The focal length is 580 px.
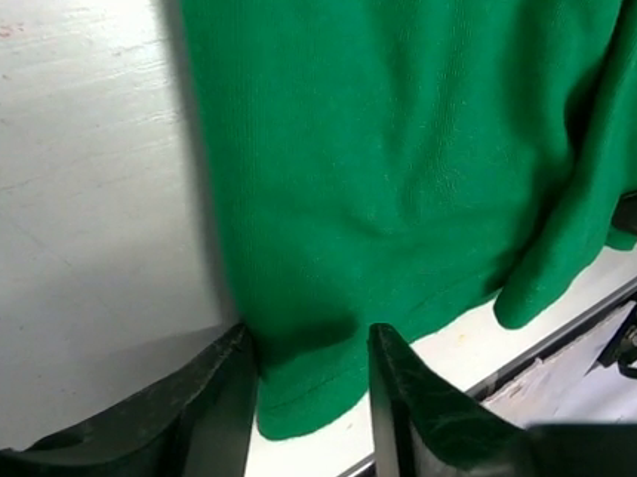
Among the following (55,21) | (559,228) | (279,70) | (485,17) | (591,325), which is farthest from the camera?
(591,325)

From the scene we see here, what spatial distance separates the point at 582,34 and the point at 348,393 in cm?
12.0

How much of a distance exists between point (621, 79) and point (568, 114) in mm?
17

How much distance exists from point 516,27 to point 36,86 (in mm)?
106

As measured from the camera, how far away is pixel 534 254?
0.199 m

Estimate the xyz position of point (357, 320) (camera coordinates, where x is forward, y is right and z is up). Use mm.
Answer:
(164, 11, -23)

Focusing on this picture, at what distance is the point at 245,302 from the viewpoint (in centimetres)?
13.7

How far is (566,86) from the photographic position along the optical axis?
159 mm

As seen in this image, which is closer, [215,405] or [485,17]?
[215,405]

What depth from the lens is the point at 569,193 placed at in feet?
0.620

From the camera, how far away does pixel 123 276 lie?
0.117m

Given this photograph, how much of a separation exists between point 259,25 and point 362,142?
0.128 feet

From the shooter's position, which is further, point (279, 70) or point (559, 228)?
point (559, 228)

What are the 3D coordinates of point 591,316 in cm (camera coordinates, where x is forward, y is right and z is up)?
(33.3, 16.0, -4.6)

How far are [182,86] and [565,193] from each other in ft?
0.450

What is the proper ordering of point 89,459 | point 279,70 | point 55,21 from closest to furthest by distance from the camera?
point 89,459 < point 55,21 < point 279,70

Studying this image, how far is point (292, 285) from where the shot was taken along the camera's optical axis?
0.140m

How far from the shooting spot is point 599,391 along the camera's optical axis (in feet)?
1.653

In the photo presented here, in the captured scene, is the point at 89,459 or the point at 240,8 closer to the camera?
the point at 89,459

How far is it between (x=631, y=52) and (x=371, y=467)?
0.649 ft

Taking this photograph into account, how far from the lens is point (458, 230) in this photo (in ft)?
0.561

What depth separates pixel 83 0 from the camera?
0.279ft

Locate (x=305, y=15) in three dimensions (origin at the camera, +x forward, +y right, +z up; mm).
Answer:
(103, -2, 39)
